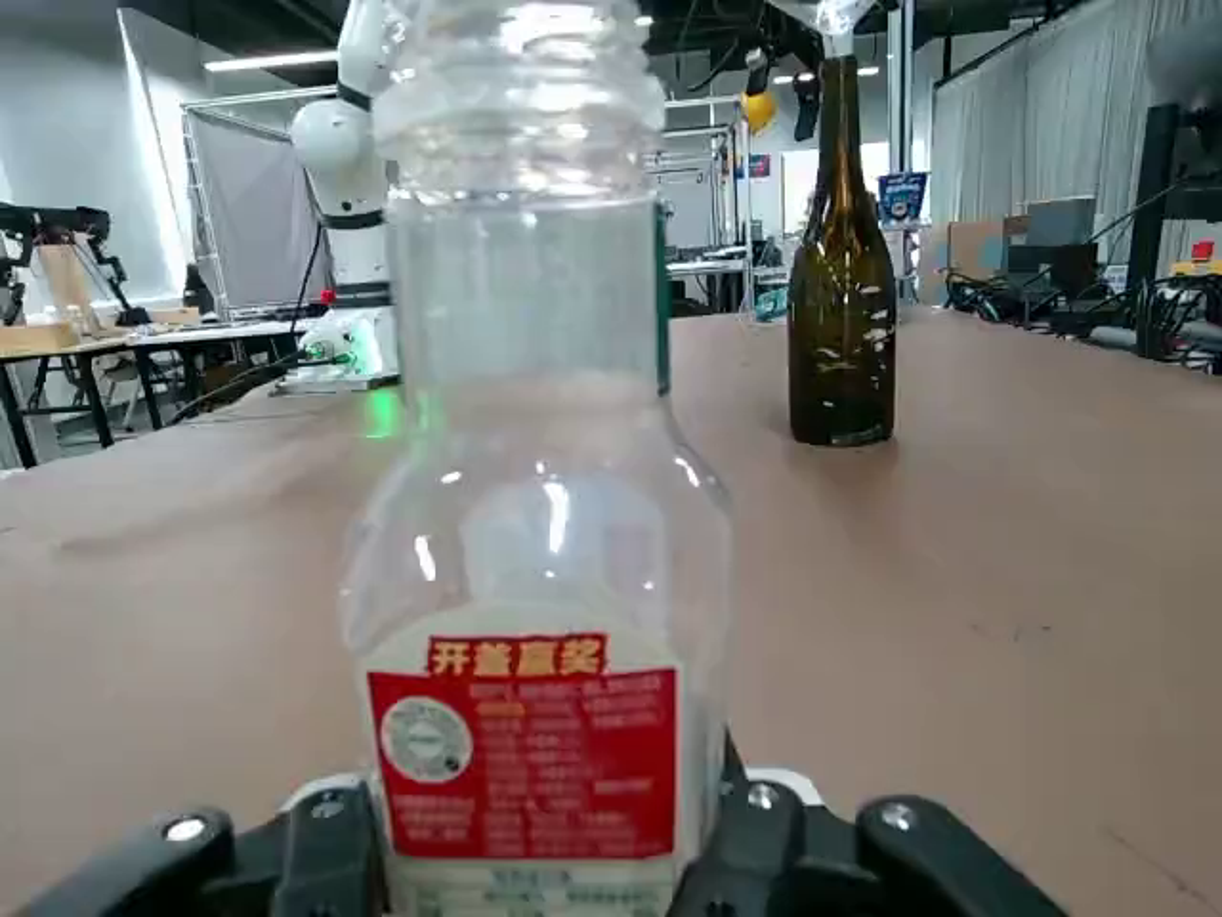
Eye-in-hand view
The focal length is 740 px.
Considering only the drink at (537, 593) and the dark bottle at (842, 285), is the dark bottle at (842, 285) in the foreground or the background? The background.
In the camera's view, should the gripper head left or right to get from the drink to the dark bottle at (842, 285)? Right.
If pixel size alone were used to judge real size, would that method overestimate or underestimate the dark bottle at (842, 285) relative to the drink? Underestimate.
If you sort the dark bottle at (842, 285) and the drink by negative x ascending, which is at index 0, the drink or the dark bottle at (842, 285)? The dark bottle.
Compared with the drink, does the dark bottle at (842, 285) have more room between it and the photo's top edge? No.
